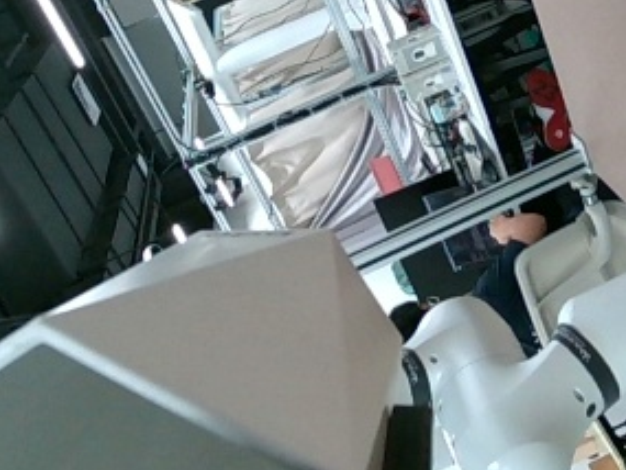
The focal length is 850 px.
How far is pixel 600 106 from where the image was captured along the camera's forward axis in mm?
1323

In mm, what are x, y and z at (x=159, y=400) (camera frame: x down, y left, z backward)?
(27, 25, -151)

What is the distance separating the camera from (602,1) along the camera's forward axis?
1073 mm

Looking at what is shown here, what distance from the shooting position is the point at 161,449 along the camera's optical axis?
193 millimetres

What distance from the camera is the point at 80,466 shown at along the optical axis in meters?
0.184

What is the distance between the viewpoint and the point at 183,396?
15.0 centimetres

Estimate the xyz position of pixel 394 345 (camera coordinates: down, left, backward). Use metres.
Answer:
(0.024, -0.018, -0.191)

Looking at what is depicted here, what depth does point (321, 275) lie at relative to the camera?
183 mm

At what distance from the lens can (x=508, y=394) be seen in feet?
2.902

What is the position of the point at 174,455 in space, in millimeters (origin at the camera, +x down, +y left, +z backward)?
(47, 29, -194)

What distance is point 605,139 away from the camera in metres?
1.378

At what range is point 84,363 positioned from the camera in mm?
180
